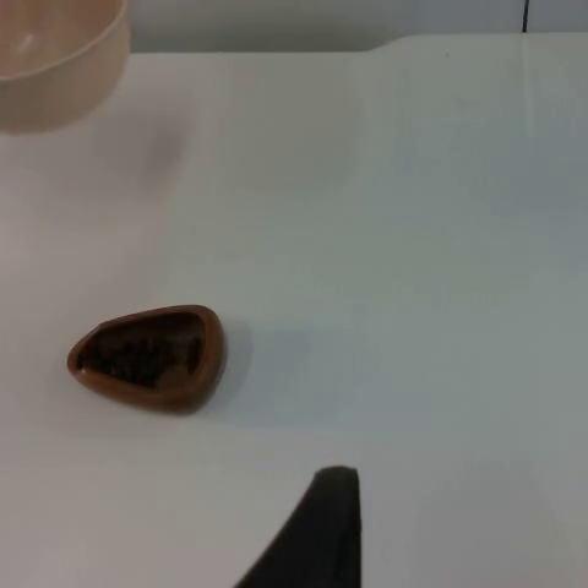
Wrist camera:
1. The bowl @ x=156, y=360: how wide?
9.5 centimeters
